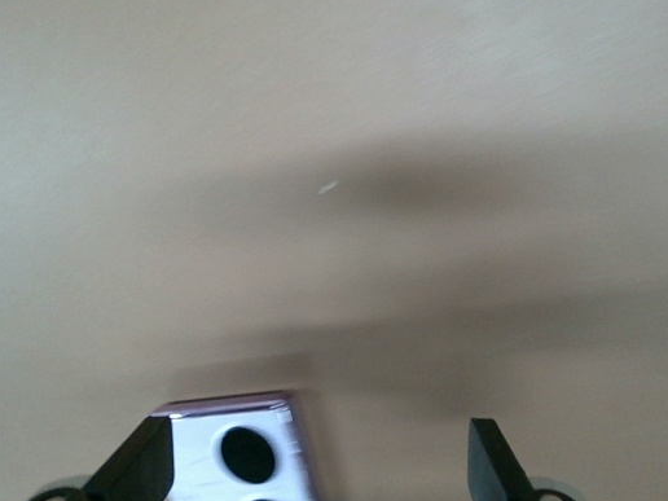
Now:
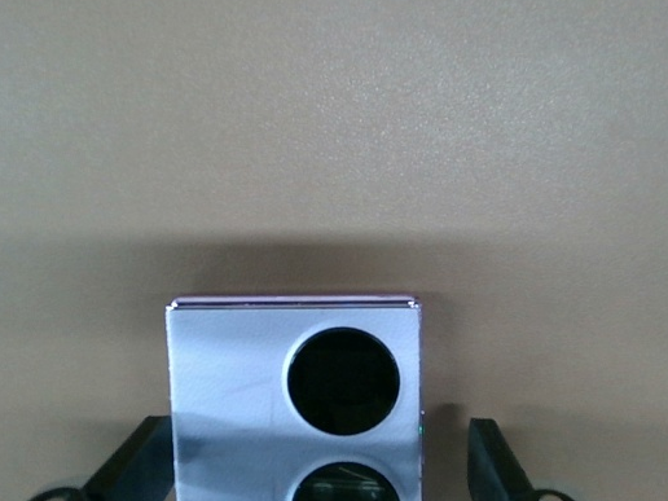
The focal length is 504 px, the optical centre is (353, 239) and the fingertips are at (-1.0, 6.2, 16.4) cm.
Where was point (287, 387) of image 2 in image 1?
[221, 459]
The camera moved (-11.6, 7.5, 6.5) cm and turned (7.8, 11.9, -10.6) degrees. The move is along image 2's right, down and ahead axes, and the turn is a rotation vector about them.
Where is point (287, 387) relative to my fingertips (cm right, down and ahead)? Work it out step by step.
In image 1: (221, 459)
Lens distortion: small
Without the rotation = (221, 459) rotated by (-7.8, -11.9, 10.6) degrees = (32, 528)
Parallax in x = 32 - 287 = -255 px
Pixels from centre = 32 - 353 = -321 px
Depth = (focal length × move right - pixels from centre × move ahead) / parallax = (504 × (-11.6) - (-321) × 6.5) / (-255) = (-5846.4 - (-2086.5)) / (-255) = -3759.9 / (-255) = 14.7 cm
Right of the camera = (x - centre x) × depth / focal length = (287 - 353) × 14.7 / 504 = -1.9 cm
Down from the camera = (y - centre y) × depth / focal length = (387 - 239) × 14.7 / 504 = 4.3 cm
Offset = (right, down, depth) - fingertips = (-1.9, 4.3, 14.7) - (-1.0, 6.2, 16.4) = (-0.9, -1.9, -1.7) cm
If I closed now, would that point be between the fingertips? no
